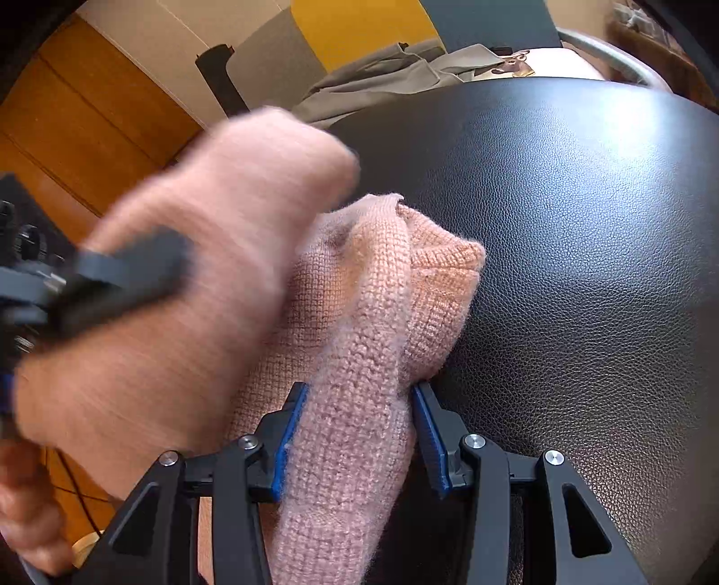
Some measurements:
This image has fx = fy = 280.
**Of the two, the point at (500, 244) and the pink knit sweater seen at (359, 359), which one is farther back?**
The point at (500, 244).

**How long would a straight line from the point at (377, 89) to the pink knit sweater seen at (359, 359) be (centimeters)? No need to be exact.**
75 cm.

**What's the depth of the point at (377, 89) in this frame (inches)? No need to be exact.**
21 in.

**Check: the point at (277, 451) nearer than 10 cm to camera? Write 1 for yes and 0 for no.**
1

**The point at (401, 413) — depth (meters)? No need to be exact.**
0.09 m.

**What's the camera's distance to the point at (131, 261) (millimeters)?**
70 mm.

